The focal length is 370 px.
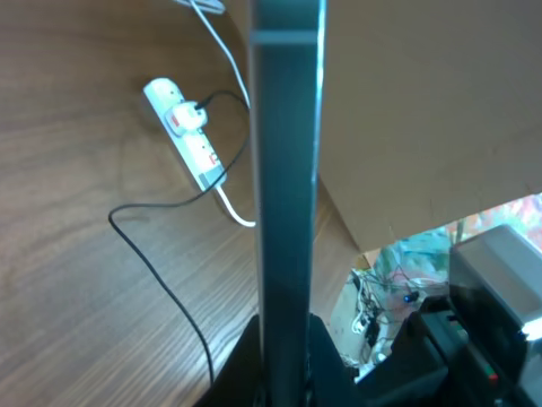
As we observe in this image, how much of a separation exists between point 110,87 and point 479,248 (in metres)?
0.585

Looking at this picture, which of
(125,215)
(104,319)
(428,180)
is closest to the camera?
(104,319)

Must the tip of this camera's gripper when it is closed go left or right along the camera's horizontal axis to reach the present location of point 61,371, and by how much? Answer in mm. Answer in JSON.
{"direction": "left", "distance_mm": 225}

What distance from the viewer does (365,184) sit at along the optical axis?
37.56 inches

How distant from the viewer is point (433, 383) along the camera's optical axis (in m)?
0.158

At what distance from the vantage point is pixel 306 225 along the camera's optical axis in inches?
2.22

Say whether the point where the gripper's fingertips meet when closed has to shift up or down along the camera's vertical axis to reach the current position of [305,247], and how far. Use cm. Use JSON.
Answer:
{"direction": "up", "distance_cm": 2.7}

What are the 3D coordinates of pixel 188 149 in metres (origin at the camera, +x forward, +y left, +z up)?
(0.630, 0.140, 0.091)

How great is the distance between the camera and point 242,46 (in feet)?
3.040

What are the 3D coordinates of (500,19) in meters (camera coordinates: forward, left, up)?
(0.698, -0.454, 0.363)

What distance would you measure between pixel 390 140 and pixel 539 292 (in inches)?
32.24

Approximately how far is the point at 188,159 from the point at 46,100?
220mm

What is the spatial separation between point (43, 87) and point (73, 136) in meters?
0.073

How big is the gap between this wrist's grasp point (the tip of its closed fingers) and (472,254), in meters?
0.077

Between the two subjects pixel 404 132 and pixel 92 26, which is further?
pixel 404 132

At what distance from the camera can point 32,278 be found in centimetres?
40.4

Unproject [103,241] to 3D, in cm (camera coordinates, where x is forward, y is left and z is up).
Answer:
(47.9, 21.5, -4.9)

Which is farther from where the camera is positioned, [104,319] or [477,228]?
[477,228]

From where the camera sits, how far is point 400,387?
154 millimetres

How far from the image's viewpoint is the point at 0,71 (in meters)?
0.457

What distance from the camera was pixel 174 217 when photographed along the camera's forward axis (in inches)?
22.80

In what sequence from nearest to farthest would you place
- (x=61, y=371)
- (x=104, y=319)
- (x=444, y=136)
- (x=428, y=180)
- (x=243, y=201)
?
(x=61, y=371) < (x=104, y=319) < (x=243, y=201) < (x=444, y=136) < (x=428, y=180)

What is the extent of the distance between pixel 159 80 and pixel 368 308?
2109 millimetres

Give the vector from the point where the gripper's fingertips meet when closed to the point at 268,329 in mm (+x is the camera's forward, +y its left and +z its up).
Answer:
(-30, 4, 12)

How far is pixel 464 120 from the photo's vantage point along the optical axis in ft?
2.607

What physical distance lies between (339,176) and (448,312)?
81.8cm

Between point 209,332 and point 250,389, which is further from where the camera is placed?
point 209,332
